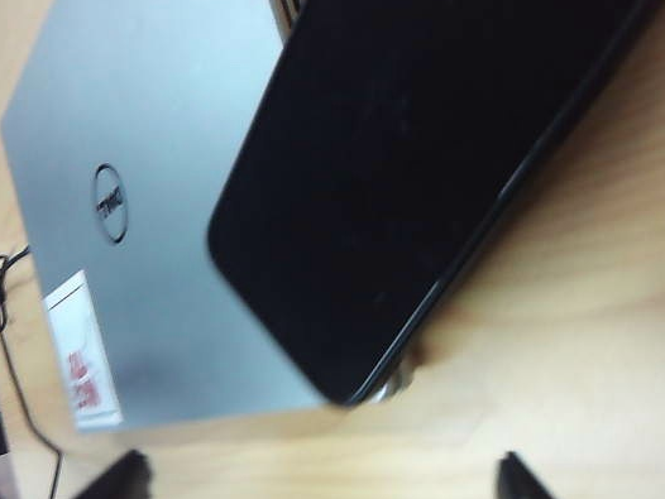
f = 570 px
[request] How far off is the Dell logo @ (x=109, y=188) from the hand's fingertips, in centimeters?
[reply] approximately 24.1 cm
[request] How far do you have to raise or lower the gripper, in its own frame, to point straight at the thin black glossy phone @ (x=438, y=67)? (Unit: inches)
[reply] up 1.9 in
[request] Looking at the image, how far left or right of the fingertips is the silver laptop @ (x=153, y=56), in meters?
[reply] left 0.087 m
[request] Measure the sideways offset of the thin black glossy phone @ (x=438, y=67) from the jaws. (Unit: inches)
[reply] right 0.8 in
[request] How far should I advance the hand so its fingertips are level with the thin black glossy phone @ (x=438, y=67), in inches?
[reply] approximately 3.0 in
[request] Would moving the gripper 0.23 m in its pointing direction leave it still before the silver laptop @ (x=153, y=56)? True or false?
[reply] false
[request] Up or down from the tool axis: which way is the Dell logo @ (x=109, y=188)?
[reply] down
